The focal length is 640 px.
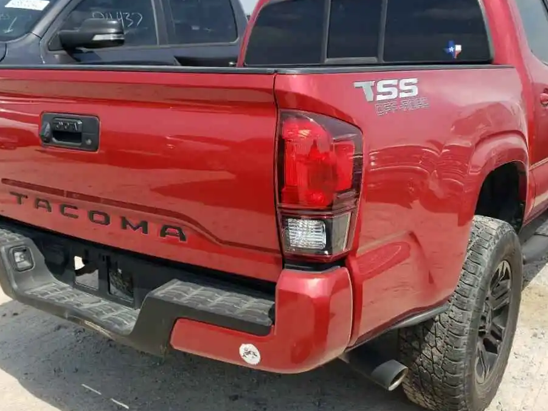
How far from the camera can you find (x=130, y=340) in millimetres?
2358

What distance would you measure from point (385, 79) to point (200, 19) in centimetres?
415

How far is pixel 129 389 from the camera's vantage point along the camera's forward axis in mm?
3215

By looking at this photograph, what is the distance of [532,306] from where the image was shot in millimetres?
4171

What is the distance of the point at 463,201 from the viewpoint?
8.29ft

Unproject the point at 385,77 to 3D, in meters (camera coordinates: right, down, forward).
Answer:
(0.38, -0.43, 2.14)

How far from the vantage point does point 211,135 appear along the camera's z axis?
2.10 m

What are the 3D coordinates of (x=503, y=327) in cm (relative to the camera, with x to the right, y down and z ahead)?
(111, 59, 313)

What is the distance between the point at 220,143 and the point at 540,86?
2.21m

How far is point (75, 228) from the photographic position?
265 centimetres

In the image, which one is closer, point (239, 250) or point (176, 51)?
point (239, 250)

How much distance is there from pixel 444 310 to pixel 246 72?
50.2 inches

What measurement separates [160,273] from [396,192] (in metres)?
0.93

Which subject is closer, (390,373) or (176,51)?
(390,373)

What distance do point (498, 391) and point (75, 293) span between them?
6.82 ft

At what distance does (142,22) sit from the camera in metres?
5.39

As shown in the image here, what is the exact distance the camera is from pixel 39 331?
3800mm

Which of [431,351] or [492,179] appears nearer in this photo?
[431,351]

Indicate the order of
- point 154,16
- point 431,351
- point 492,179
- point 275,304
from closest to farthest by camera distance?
point 275,304, point 431,351, point 492,179, point 154,16

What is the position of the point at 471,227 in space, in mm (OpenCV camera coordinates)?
(854, 95, 2779)

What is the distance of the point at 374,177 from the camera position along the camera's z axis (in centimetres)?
207

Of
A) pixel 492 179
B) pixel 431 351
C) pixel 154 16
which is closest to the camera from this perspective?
pixel 431 351

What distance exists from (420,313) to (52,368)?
201 centimetres
